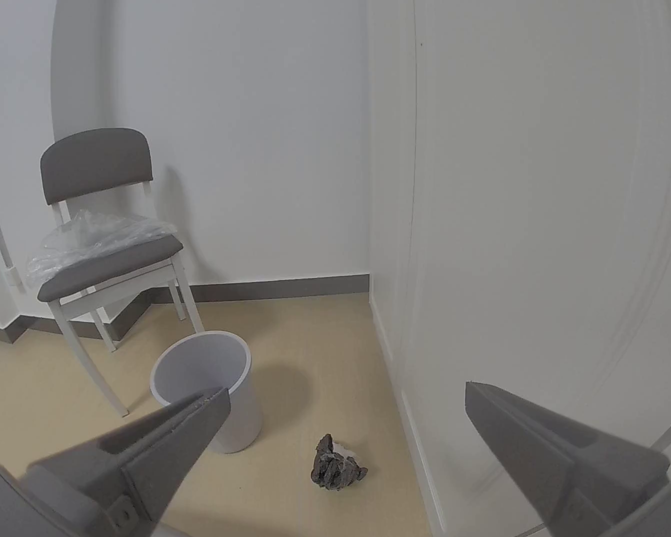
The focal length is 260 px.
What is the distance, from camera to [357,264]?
1123 millimetres

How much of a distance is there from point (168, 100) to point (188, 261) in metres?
0.669

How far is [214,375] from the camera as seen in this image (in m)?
0.635

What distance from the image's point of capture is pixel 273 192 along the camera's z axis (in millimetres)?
963

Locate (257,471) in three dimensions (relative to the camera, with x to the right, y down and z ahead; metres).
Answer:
(-0.185, 0.475, 0.502)

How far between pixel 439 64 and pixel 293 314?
0.968 metres

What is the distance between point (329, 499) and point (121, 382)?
0.772 m

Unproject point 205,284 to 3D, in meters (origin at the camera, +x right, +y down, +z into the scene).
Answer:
(-0.596, 0.074, 1.114)

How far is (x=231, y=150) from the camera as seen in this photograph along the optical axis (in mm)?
878

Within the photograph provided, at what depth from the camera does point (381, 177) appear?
607mm

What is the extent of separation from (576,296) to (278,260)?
105.0cm

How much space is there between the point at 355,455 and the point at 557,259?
1.876ft

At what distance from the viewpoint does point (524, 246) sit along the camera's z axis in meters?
0.167

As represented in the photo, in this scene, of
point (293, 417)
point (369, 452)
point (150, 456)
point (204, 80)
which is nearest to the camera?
point (150, 456)

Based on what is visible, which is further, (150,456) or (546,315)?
(546,315)

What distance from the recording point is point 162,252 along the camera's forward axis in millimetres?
574

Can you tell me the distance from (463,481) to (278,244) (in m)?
0.975

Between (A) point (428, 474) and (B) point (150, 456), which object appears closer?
(B) point (150, 456)

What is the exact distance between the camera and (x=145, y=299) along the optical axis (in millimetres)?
1093

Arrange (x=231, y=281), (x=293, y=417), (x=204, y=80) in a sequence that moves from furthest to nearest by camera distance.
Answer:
(x=231, y=281) → (x=204, y=80) → (x=293, y=417)

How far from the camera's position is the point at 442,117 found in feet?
0.870

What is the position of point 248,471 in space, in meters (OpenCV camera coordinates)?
(-0.206, 0.477, 0.501)

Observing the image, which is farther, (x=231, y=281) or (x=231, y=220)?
(x=231, y=281)
